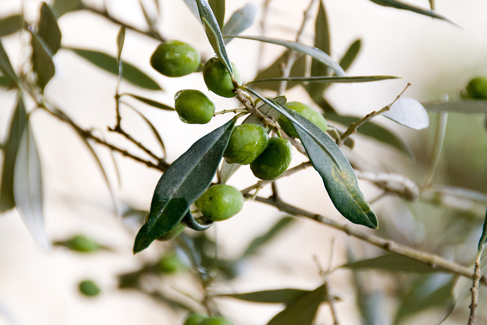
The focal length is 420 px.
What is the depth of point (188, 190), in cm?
13.9
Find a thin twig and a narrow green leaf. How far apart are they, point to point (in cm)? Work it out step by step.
Thin twig: pixel (367, 119), depth ~ 16.1 cm
Narrow green leaf: pixel (331, 78), depth ~ 14.8 cm
Difference across the image ~ 2.1 cm
Depth difference = 16.1 - 14.8 = 1.3 cm
Distance = sqrt(difference across the image**2 + depth difference**2) = sqrt(2.1**2 + 1.3**2) = 2.5 cm
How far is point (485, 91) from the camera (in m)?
0.219
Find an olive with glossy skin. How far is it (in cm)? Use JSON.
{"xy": [175, 58], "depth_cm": 17.7}
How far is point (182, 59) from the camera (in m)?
0.178
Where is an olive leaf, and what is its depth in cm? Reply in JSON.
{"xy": [183, 185], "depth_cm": 14.1}
